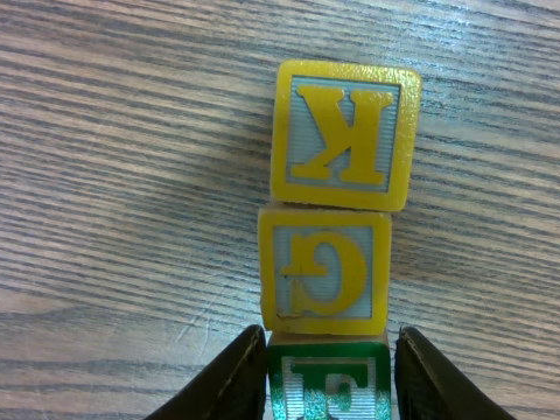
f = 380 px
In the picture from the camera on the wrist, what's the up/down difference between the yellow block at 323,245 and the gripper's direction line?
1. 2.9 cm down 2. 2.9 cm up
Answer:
2. 2.9 cm up
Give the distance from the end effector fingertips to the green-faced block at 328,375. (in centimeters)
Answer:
0.9 cm.
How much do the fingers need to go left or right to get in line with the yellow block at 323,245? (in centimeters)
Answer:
0.1 cm left.
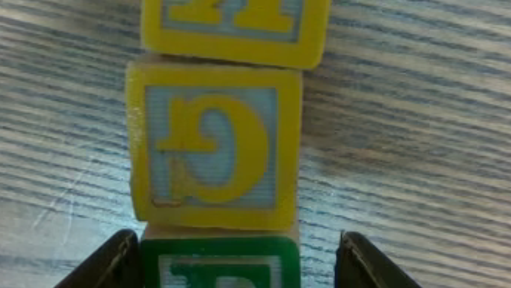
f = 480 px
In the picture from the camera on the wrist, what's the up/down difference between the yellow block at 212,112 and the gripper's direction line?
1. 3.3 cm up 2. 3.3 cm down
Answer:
1. 3.3 cm up
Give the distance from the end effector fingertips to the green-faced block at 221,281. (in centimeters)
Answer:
0.8 cm.
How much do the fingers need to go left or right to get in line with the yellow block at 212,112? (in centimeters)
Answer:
0.4 cm left.
